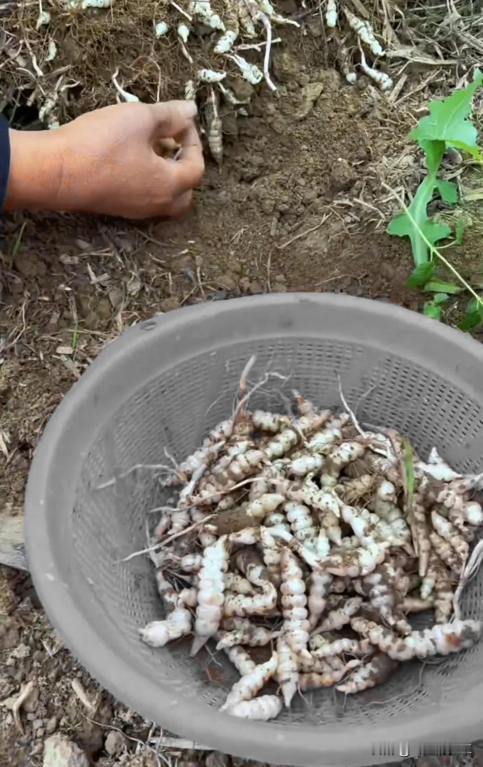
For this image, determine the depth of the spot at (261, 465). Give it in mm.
Roughly 688 mm

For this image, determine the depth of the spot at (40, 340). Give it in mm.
Roughly 749 mm

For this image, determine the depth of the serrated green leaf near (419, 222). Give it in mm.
Roughly 751 mm

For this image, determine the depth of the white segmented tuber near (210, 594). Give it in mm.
Roughly 633 mm

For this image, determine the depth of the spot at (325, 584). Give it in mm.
Roughly 642 mm

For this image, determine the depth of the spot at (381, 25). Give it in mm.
Roughly 837 mm

